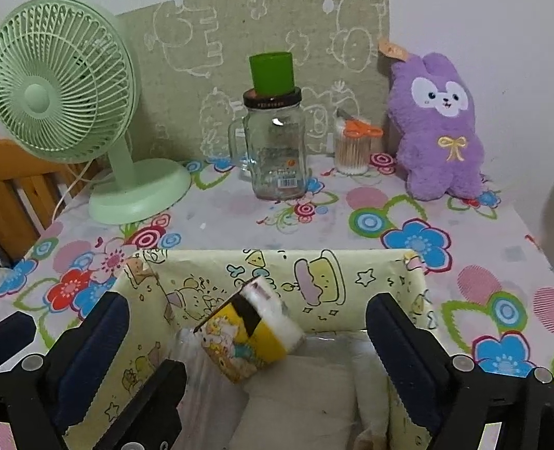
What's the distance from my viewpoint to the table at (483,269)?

Its depth is about 29.1 cm.

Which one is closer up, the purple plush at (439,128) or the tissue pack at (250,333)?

The tissue pack sits closer.

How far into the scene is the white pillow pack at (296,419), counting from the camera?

Somewhere near 17.0 cm.

